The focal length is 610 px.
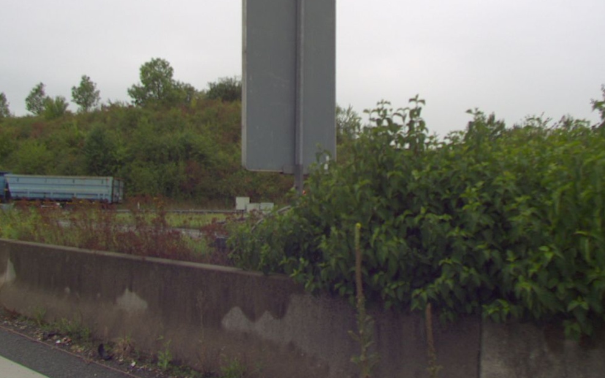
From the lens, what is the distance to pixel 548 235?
3.10 metres

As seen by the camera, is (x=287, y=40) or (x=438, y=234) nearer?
(x=438, y=234)

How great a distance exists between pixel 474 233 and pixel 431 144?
0.76 m

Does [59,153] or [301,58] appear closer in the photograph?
[301,58]

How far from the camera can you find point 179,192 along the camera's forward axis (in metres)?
64.1

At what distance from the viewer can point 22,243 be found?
7.05 m

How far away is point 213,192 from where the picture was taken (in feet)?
213

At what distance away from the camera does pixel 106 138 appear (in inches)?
2750

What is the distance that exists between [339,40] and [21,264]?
14.3ft

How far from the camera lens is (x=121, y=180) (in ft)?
175

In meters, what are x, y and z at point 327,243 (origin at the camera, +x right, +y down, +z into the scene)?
(0.16, 0.34, 3.98)

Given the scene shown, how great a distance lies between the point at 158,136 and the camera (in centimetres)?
7309

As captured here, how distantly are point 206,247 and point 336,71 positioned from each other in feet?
6.92

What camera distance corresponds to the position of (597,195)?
9.41 feet

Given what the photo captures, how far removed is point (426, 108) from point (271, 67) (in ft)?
6.07

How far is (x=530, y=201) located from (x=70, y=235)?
20.5ft

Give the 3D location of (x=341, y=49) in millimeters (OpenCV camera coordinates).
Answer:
(382, -1372, 6216)

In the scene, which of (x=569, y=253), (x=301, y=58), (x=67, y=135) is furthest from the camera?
(x=67, y=135)

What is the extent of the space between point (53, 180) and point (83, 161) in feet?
31.1

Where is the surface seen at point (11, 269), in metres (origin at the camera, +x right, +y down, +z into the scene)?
(-3.47, 0.94, 7.11)

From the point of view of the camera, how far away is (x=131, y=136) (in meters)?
71.9

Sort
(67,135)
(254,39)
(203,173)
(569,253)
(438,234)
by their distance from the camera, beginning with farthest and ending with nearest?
(67,135), (203,173), (254,39), (438,234), (569,253)
